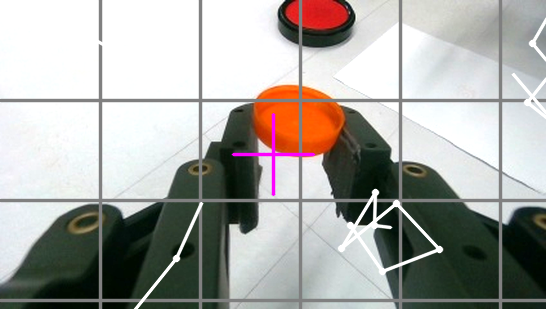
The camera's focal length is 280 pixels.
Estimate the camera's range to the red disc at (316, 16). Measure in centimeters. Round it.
24
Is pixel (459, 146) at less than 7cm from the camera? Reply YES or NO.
NO
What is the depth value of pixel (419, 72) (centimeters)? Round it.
22
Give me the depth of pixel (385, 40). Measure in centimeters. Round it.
24
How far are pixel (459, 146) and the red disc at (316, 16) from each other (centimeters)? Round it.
16
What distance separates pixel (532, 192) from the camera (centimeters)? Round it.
16
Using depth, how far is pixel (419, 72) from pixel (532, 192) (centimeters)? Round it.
11
